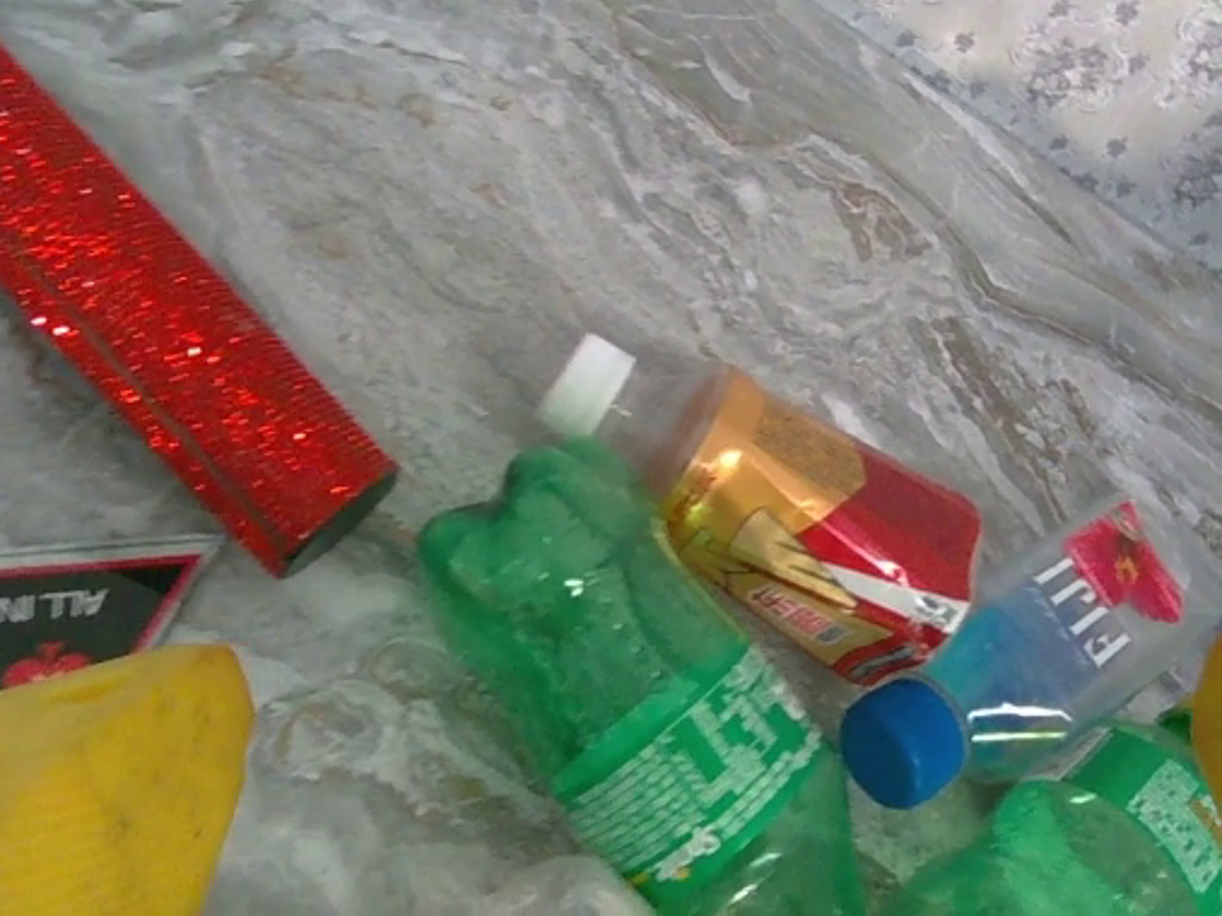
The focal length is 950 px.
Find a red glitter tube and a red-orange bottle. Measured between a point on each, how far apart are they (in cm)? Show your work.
Red glitter tube: pixel (138, 324), depth ~ 22.0 cm
Red-orange bottle: pixel (825, 536), depth ~ 25.8 cm
Offset in the image plane ~ 17.5 cm
Depth offset = 25.8 - 22.0 = 3.8 cm
Straight-line distance = sqrt(offset in the image plane**2 + depth offset**2) = sqrt(17.5**2 + 3.8**2) = 17.9 cm
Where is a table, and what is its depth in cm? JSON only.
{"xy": [403, 119], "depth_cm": 33.6}
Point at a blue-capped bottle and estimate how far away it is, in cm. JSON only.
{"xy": [1042, 647], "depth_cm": 27.1}
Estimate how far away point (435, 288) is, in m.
0.30
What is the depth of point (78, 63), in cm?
28.7
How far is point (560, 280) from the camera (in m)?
0.33
